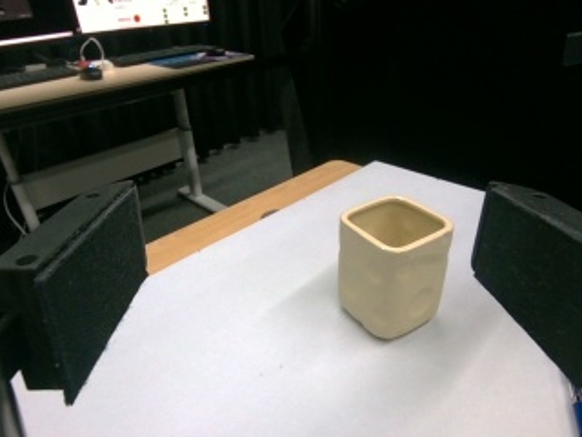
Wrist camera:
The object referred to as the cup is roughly 135 mm long.
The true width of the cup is 94 mm.
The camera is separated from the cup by 409 mm.
